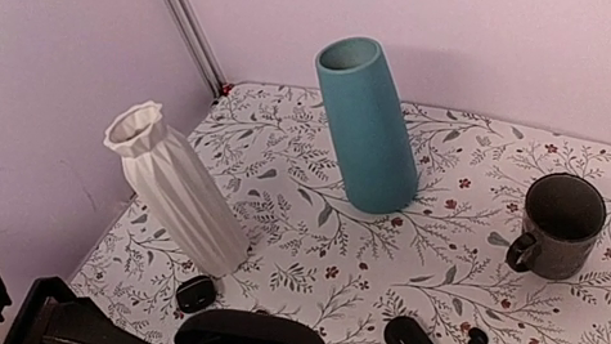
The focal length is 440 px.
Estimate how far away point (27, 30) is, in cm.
53.9
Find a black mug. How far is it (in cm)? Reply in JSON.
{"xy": [565, 210], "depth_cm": 43.6}
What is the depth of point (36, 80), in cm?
57.9
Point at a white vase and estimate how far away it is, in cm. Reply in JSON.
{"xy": [165, 170], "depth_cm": 42.9}
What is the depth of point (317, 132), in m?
0.701
